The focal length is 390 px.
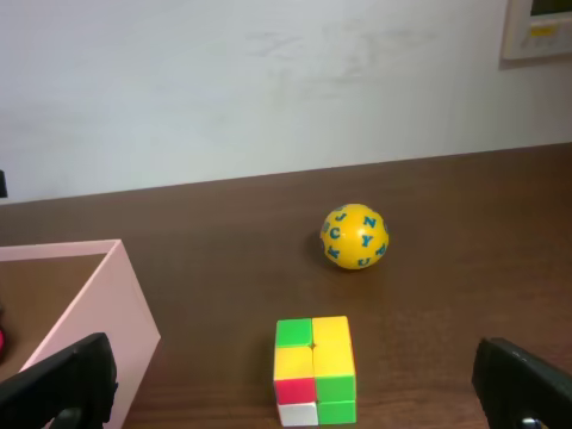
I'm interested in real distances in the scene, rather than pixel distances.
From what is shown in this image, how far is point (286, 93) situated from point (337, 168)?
0.474ft

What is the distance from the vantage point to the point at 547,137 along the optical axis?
0.611 meters

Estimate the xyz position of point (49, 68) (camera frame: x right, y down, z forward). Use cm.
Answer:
(-33.0, -20.4, 54.6)

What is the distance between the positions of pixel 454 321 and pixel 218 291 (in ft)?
0.722

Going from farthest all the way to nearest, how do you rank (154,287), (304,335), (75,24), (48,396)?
(75,24), (154,287), (304,335), (48,396)

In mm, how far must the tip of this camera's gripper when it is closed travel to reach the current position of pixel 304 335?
169

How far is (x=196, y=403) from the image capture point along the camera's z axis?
0.280m

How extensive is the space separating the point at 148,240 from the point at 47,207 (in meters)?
0.236

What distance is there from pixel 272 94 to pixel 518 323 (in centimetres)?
42.8

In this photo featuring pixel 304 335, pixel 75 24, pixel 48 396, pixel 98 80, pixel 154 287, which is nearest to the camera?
pixel 48 396

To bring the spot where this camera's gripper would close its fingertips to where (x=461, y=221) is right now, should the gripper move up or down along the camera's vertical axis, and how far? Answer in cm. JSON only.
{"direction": "up", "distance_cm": 2.7}

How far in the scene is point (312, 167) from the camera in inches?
24.76

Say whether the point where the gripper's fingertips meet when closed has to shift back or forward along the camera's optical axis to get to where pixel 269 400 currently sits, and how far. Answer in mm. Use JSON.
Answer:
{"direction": "forward", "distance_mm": 180}

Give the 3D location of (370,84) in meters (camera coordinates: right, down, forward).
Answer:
(0.124, -0.192, 0.564)

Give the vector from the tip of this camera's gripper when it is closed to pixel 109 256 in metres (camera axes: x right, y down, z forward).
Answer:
(-0.126, -0.005, 0.178)

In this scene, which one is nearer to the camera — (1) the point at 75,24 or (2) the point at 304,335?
(2) the point at 304,335

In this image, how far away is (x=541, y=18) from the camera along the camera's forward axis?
520mm

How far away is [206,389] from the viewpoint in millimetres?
290

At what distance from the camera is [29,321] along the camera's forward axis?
1.069ft

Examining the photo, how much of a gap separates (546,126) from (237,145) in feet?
1.622

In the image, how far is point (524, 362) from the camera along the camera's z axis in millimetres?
75

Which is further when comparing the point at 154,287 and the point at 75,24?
the point at 75,24

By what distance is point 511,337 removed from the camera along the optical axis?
29.6 cm

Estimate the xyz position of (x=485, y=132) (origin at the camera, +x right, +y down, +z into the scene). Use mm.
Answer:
(319, -131, 604)

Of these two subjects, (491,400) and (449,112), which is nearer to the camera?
(491,400)

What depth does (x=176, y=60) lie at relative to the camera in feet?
1.784

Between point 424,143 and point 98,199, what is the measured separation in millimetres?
526
